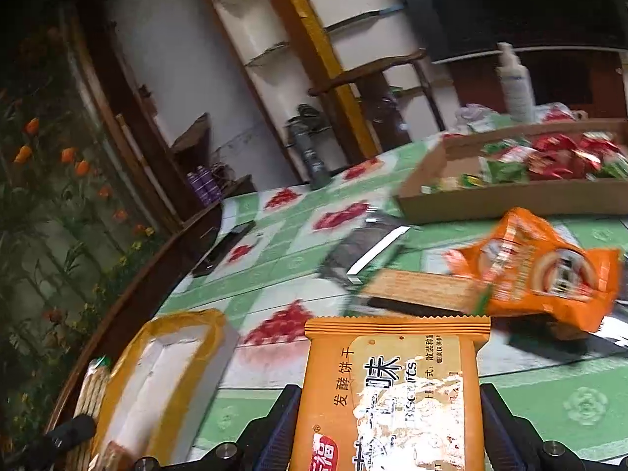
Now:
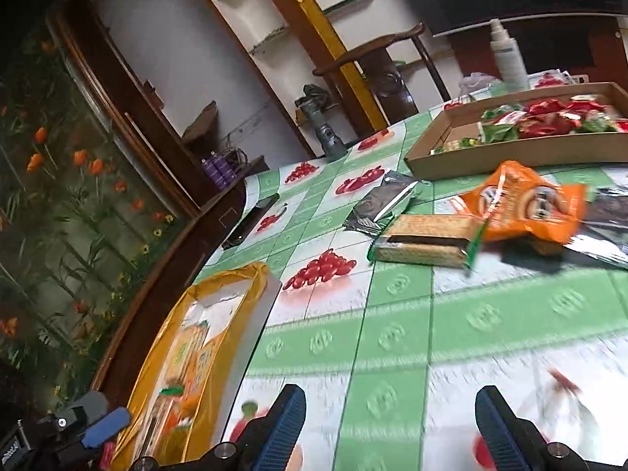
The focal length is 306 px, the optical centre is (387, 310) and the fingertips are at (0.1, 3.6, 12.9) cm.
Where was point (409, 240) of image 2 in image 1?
[391, 306]
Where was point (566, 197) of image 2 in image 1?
[594, 266]
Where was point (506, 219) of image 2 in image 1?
[517, 290]
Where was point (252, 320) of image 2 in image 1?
[205, 377]
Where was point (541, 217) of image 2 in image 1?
[562, 291]
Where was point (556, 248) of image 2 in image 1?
[580, 334]
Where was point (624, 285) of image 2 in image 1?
out of view
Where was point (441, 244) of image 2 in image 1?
[432, 315]
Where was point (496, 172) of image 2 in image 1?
[501, 221]
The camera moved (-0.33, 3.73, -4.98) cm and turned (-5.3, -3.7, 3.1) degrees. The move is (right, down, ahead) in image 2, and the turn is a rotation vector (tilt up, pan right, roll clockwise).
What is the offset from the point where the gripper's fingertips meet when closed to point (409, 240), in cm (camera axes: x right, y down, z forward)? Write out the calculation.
In image 1: (391, 306)
Lens distortion: small
Without the rotation = (391, 306) rotated by (5.3, 3.7, -3.1) degrees = (410, 277)
Disparity in y = 277 - 240 = 37 px
Pixels from centre = 277 - 310 = -33 px
Depth = (focal length * move down - pixels from centre * move ahead) / disparity = (306 * 3.73 - (-33) * (-4.98)) / 37 = (1141.38 - 164.34) / 37 = 977.04 / 37 = 26.4 cm
Right of the camera = (x - centre x) * depth / focal length = (409 - 387) * 26.4 / 306 = 1.9 cm
Down from the camera = (y - centre y) * depth / focal length = (240 - 310) * 26.4 / 306 = -6.0 cm
From the fingertips = (right, down, depth) - fingertips = (1.9, -6.0, 26.4) - (0.1, 3.6, 12.9) = (1.8, -9.6, 13.5) cm
Between the fingers? no
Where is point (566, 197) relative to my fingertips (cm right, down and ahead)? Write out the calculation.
In image 1: (594, 266)
Lens distortion: noticeable, but triangulation still works here
Without the rotation = (594, 266) rotated by (5.3, 3.7, -3.1) degrees = (625, 221)
Disparity in x = 625 - 566 = 59 px
Pixels from centre = 625 - 387 = 238 px
Depth = (focal length * move right - pixels from centre * move ahead) / disparity = (306 * (-0.33) - 238 * (-4.98)) / 59 = (-100.98 - (-1185.24)) / 59 = 1084.26 / 59 = 18.4 cm
Right of the camera ≈ 13.1 cm
Down from the camera ≈ -8.3 cm
From the fingertips = (right, down, depth) - fingertips = (13.1, -8.3, 18.4) - (0.1, 3.6, 12.9) = (13.0, -11.9, 5.5) cm
Between the fingers? no
